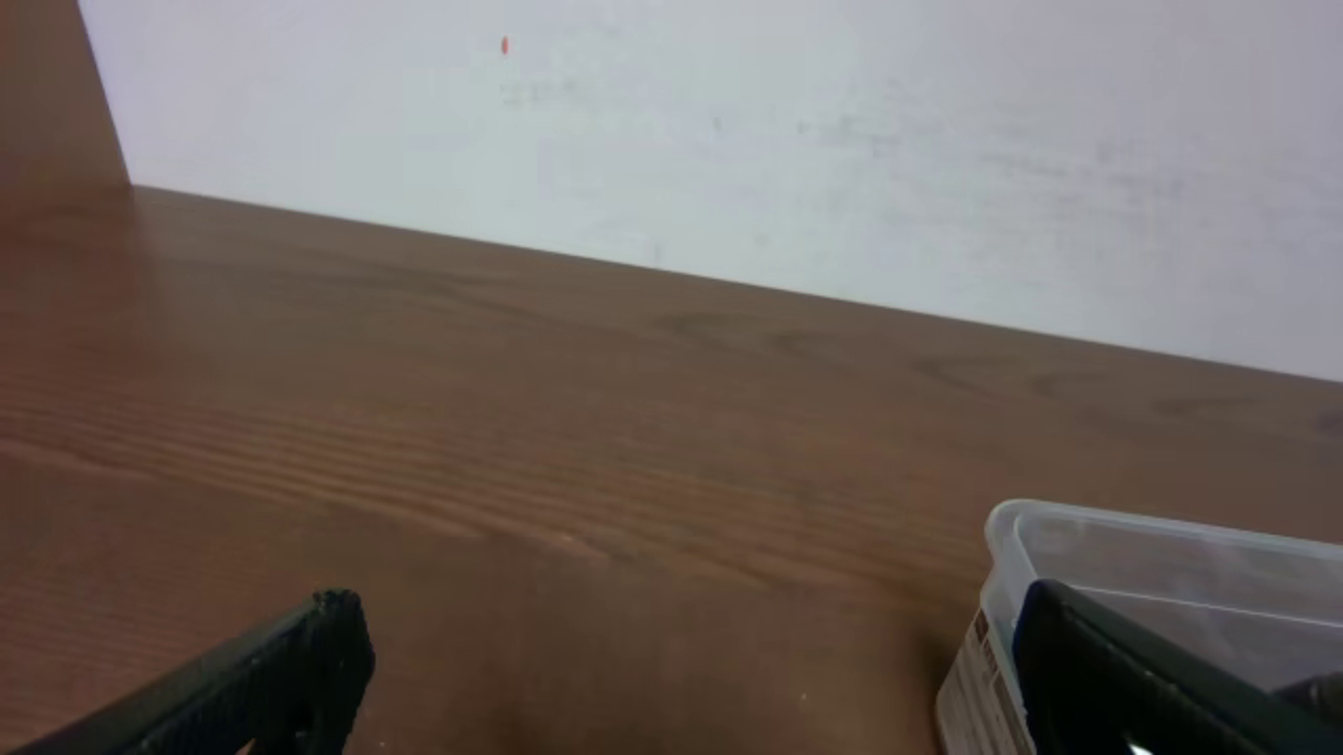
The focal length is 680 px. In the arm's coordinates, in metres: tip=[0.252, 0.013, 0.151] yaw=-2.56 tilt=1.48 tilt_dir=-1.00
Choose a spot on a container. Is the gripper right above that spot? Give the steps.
Container: pixel (1232, 590)
Going straight down, the gripper lands: below the picture
Offset right in the picture ≈ 0.219 m
Offset up in the picture ≈ 0.107 m
Picture right, in the arm's axes = (cos(yaw), sin(yaw)) = (cos(-2.56), sin(-2.56)) = (-0.836, -0.549)
Picture up, in the arm's axes = (-sin(yaw), cos(yaw)) = (0.549, -0.836)
Move = offset right × picture right + offset up × picture up = 0.219 × (-0.836, -0.549) + 0.107 × (0.549, -0.836) = (-0.124, -0.210) m
Goal = tip + move = (0.252, 0.013) + (-0.124, -0.210) = (0.128, -0.197) m
Length of the move = √((-0.124)² + (-0.210)²) = 0.244 m
Lined up (within 0.02 m)? 0.244 ≥ 0.02, so no
